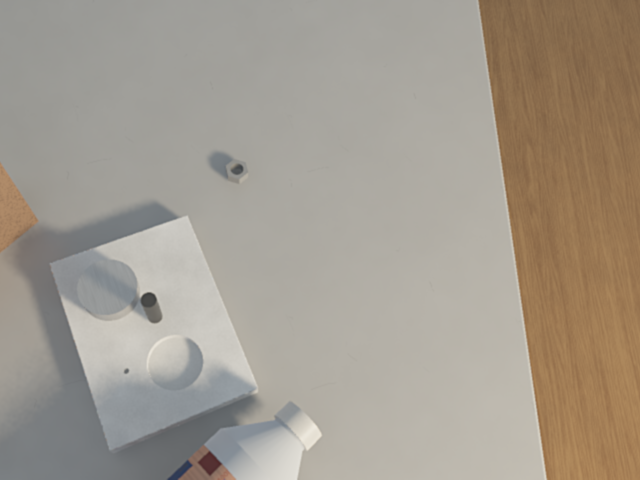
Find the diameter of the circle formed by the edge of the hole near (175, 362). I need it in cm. 3.8
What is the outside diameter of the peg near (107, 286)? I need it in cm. 4.0
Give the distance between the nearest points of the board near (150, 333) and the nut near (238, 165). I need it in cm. 4.7
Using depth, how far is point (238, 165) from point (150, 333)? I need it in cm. 15.1
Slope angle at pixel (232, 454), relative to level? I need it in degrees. 26
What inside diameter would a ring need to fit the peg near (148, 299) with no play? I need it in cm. 1.1
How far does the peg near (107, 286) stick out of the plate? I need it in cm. 1.4
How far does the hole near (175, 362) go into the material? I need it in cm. 0.6
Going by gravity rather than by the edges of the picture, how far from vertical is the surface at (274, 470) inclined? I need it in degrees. 51
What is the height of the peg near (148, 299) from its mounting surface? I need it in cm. 3.8
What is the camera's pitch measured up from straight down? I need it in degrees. 24
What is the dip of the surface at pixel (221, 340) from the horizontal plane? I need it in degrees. 0
